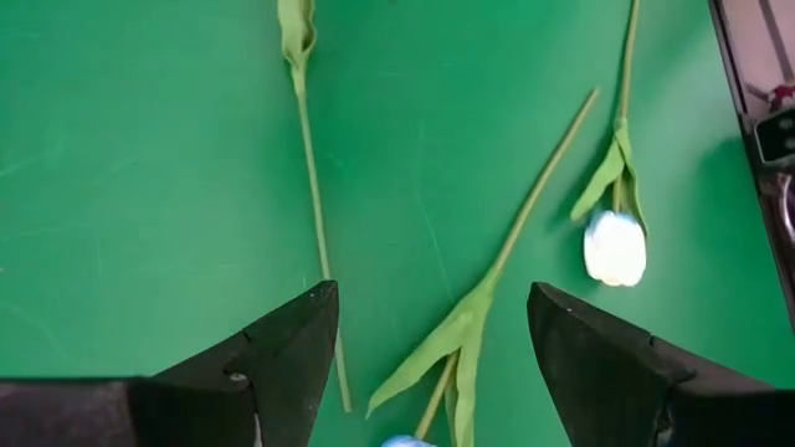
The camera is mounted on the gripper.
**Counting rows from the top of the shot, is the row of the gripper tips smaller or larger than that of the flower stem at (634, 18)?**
larger

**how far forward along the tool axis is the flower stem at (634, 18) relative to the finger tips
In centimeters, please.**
30.7

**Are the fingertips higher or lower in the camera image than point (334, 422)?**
higher

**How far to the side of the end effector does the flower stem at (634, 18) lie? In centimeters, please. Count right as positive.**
+19.9

